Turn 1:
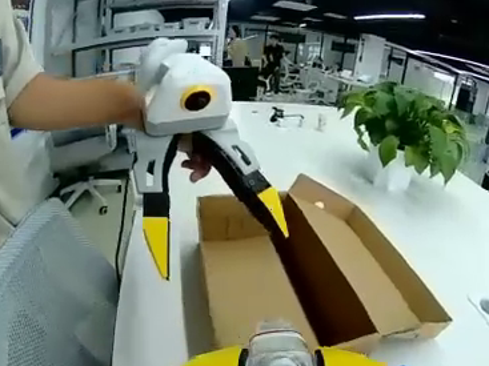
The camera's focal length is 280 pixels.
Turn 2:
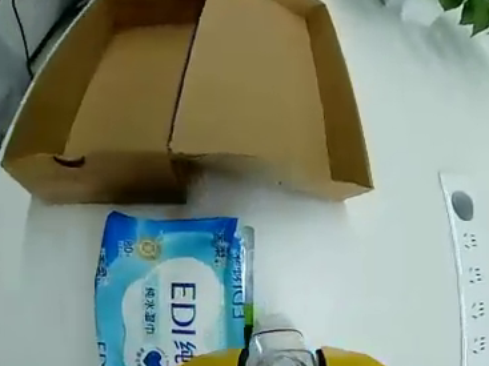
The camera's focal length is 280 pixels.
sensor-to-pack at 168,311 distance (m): 0.17
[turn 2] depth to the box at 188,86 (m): 0.19
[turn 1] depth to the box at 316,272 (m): 0.35
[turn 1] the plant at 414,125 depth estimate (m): 0.58
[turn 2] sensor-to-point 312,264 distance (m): 0.23
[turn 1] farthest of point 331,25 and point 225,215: point 331,25
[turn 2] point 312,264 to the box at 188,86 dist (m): 0.18
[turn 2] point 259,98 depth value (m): 0.24
